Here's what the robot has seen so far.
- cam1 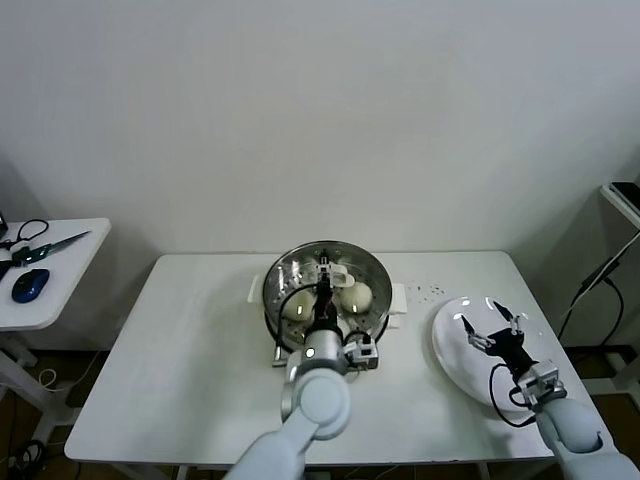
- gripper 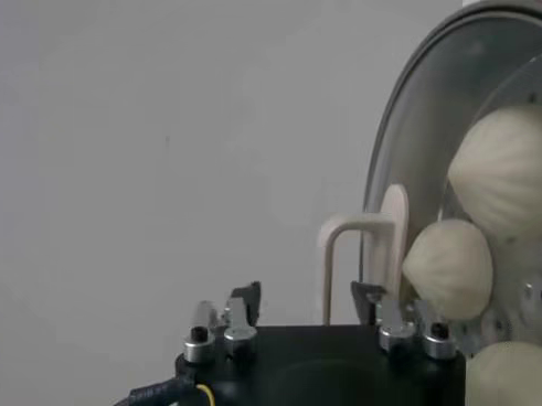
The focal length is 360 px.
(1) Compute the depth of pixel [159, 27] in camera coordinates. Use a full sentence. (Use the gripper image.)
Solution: From the lens, pixel [159, 27] is about 48.9 cm away.
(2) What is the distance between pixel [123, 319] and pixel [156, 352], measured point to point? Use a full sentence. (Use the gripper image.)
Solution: Pixel [156, 352] lies at a distance from pixel [123, 319] of about 6.7 cm.
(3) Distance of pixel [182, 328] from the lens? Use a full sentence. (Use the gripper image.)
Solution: The camera sees pixel [182, 328] at a depth of 52.3 cm.
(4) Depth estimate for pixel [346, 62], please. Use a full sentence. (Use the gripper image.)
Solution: The camera depth at pixel [346, 62] is 48.9 cm.
